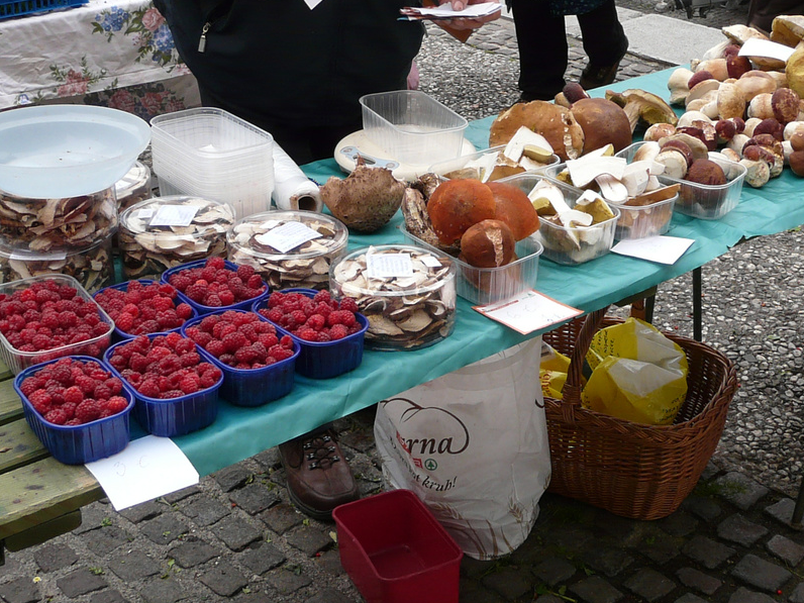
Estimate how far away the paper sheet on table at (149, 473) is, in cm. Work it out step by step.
Opposite edges: (99, 485), (184, 454)
Real size ≈ 12.9 cm
Size in the image = √((184 - 99)² + (485 - 454)²) = 90 px
Focal length ≈ 1120 px
Distance = focal length × real size / size in the image = 1120 × 12.9 / 90 = 160.5 cm
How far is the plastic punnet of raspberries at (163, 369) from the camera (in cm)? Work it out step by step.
Opposite edges: (107, 355), (220, 376)
Real size ≈ 17.4 cm
Size in the image = √((220 - 107)² + (376 - 355)²) = 115 px
Distance = focal length × real size / size in the image = 1120 × 17.4 / 115 = 169.5 cm
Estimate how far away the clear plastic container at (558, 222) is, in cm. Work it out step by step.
Opposite edges: (502, 182), (612, 244)
Real size ≈ 26.1 cm
Size in the image = √((612 - 502)² + (244 - 182)²) = 126 px
Distance = focal length × real size / size in the image = 1120 × 26.1 / 126 = 232.0 cm
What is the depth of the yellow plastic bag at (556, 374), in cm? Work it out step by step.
Opposite edges: (555, 349), (547, 398)
Real size ≈ 13.8 cm
Size in the image = √((555 - 547)² + (398 - 349)²) = 50 px
Distance = focal length × real size / size in the image = 1120 × 13.8 / 50 = 309.1 cm
